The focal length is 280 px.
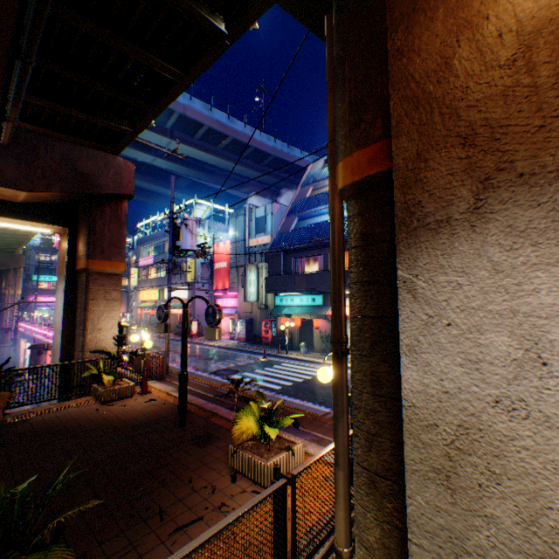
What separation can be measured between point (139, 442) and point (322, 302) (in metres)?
14.0

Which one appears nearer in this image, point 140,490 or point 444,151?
point 444,151

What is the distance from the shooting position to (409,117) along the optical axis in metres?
2.49

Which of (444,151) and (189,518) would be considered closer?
(444,151)

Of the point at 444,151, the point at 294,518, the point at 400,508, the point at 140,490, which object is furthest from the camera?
the point at 140,490

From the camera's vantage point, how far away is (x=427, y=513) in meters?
2.21

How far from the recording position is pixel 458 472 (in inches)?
82.1

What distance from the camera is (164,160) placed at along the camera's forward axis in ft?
126

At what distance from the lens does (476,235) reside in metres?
2.11

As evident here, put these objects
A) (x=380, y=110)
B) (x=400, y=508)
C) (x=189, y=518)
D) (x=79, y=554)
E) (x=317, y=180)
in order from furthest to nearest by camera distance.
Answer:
1. (x=317, y=180)
2. (x=189, y=518)
3. (x=79, y=554)
4. (x=380, y=110)
5. (x=400, y=508)

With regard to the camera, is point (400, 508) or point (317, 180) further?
point (317, 180)

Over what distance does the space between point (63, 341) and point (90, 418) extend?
436 cm

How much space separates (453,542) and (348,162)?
359 cm

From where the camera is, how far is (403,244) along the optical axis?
2.46 metres

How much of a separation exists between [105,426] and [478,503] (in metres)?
8.35

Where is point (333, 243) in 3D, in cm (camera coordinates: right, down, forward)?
(72, -49, 377)

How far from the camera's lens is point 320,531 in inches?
148

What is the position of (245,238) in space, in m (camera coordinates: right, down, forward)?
(-3.27, -4.04, 27.20)

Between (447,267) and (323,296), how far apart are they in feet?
55.2

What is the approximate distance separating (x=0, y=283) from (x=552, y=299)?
150ft

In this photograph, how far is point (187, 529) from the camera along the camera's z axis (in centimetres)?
397

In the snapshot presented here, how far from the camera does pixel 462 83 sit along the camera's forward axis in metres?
2.23

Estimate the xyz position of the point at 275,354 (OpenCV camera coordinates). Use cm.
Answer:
(-27, 507, 1897)
